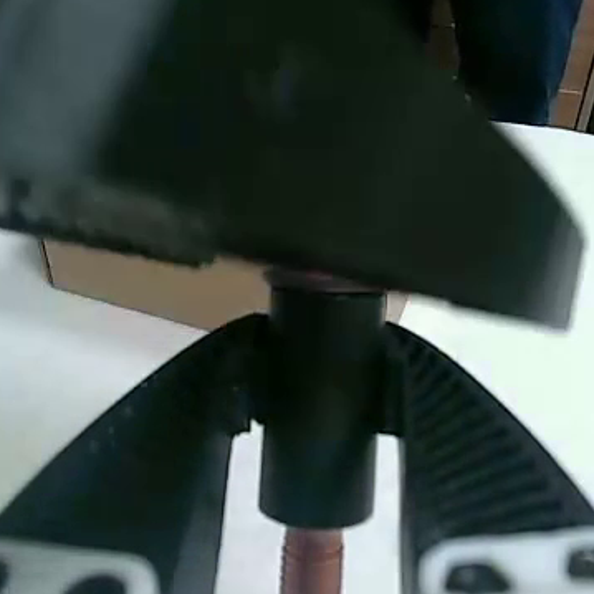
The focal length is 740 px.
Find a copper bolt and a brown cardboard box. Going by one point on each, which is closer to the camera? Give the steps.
Copper bolt: at (311, 555), depth ~ 13.1 cm
Brown cardboard box: at (220, 293), depth ~ 29.9 cm
Depths: 13.1 < 29.9
Answer: copper bolt
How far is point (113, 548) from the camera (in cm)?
8.2
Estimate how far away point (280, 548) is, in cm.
23.9
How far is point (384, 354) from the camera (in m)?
0.128
